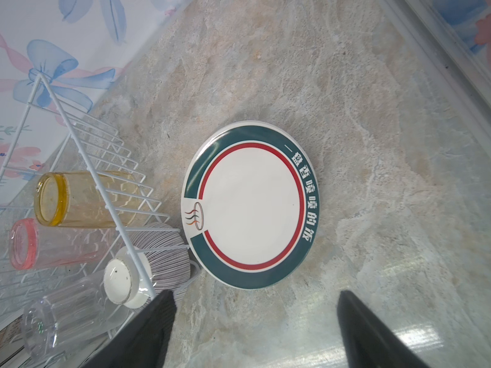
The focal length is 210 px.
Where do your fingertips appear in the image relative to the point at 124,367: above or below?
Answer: Above.
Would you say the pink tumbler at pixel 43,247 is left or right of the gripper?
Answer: Left.
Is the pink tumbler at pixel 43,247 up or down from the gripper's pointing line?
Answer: Down.
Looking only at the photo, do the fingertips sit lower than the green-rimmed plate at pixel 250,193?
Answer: Yep.
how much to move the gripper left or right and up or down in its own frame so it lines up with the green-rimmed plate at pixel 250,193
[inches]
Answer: Left 0.2 inches; down 1.4 inches.
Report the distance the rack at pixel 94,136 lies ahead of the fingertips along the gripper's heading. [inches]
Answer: 12.9 inches.
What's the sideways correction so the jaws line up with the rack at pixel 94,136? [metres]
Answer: Left 0.299 metres.
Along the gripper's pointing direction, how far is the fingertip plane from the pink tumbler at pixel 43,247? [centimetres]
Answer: 14.9 centimetres.
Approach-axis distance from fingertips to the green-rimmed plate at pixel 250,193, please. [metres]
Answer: 0.157 metres.
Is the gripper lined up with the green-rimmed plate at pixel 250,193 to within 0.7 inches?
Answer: Nope.
